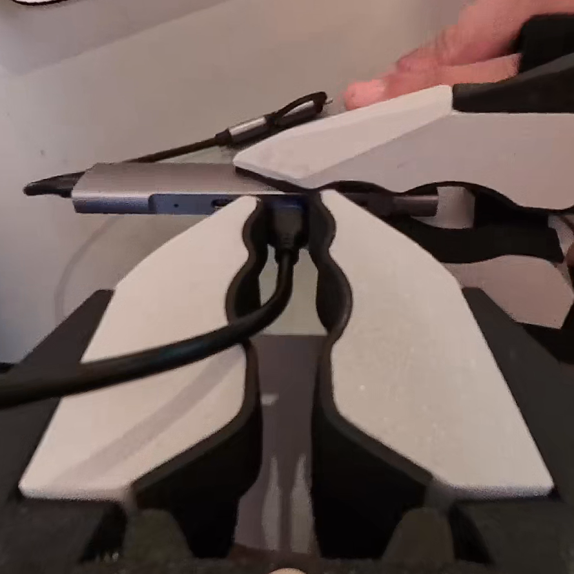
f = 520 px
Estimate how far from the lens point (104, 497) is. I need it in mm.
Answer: It's roughly 65mm from the lens.
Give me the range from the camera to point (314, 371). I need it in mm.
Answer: I'd say 192mm.
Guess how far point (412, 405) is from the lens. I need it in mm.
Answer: Point (412, 405) sits about 74mm away.
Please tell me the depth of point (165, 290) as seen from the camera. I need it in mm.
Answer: About 95mm from the camera.
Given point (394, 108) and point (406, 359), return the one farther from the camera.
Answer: Point (394, 108) is the farther one.
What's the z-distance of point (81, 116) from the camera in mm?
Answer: 276mm.
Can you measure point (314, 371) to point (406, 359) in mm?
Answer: About 113mm apart.
